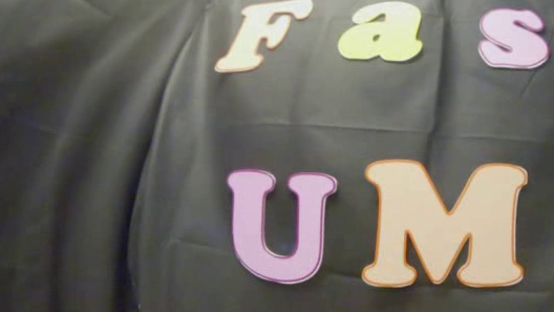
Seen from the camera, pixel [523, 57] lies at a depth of 63 cm.
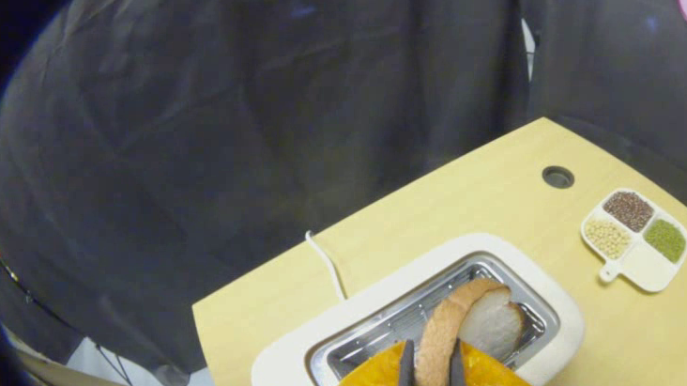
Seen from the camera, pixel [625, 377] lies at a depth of 16 cm.
